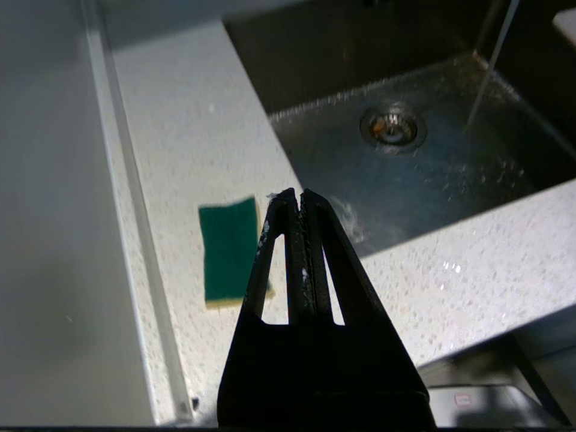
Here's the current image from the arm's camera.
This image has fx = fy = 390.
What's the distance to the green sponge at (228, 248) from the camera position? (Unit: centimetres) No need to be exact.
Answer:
36 cm
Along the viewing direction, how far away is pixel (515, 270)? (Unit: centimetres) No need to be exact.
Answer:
35 cm
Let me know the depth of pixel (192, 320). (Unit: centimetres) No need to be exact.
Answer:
33 cm
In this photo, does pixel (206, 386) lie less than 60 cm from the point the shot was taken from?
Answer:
yes
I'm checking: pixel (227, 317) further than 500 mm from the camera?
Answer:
no
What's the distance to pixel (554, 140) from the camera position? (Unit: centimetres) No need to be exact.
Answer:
71 cm
